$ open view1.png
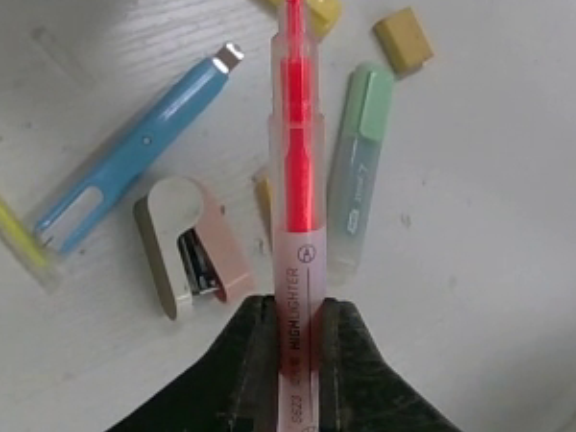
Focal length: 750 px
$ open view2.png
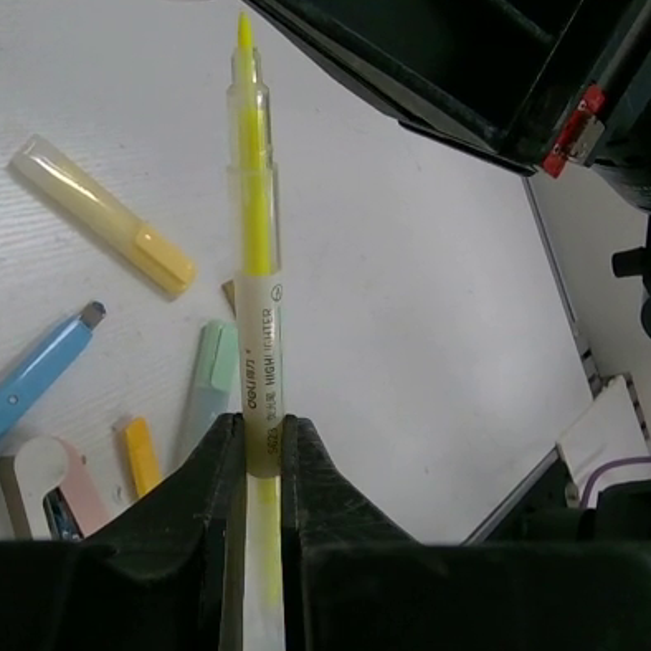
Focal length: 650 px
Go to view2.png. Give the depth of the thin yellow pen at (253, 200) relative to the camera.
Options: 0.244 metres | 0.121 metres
0.121 metres
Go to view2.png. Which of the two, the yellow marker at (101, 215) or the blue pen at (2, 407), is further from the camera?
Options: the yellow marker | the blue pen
the yellow marker
